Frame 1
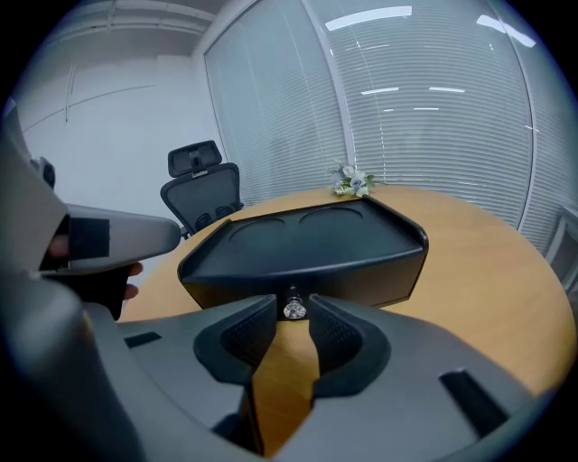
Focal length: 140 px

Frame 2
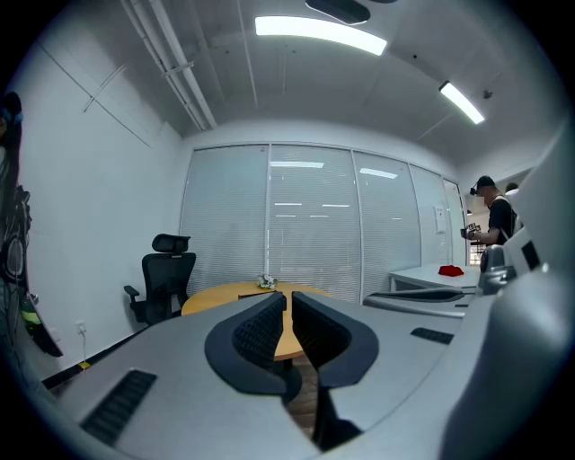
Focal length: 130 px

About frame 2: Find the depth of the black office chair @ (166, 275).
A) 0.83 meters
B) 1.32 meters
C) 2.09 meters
A
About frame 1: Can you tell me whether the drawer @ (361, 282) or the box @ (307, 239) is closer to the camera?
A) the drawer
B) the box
A
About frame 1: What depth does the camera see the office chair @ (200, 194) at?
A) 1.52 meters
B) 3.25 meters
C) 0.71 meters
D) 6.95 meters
C
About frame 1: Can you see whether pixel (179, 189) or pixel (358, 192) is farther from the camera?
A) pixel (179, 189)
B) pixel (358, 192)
A
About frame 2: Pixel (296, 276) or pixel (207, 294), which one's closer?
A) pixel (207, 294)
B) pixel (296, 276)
A
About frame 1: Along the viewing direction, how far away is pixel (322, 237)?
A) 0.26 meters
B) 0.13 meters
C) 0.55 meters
B
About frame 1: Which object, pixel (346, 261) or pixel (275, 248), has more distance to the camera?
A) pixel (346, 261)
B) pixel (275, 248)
B
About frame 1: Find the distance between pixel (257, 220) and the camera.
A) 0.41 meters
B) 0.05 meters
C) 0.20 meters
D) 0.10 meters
C
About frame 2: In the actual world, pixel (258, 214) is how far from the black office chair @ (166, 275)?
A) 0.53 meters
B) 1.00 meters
B
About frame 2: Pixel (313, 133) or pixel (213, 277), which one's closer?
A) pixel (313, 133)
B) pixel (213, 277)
B
